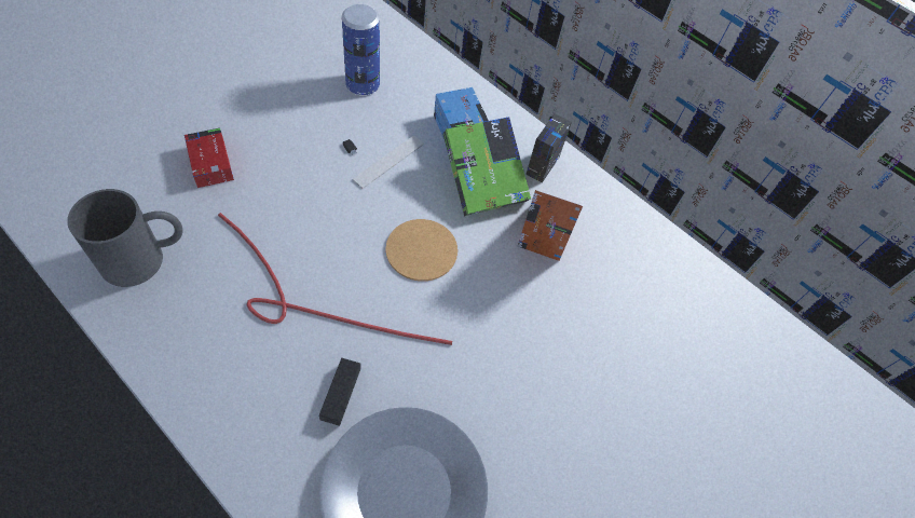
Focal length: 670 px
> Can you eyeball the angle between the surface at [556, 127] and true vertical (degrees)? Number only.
90
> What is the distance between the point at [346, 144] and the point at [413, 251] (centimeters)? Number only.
20.8
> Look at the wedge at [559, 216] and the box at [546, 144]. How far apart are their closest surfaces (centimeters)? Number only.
3.9
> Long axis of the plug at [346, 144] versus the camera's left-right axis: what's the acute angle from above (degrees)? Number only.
58
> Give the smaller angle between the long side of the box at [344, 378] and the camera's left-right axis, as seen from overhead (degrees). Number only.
75
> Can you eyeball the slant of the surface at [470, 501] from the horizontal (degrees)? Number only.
24
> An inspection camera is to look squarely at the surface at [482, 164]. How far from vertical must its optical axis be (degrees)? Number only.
27
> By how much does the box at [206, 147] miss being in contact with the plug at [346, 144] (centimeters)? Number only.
16.2
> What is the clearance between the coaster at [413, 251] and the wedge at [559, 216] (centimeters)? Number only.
8.4
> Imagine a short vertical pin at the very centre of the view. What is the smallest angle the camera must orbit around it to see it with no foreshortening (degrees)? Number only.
58
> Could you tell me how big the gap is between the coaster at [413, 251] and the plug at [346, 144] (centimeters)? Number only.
14.1
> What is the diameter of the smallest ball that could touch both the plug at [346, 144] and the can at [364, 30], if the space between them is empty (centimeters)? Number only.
9.2
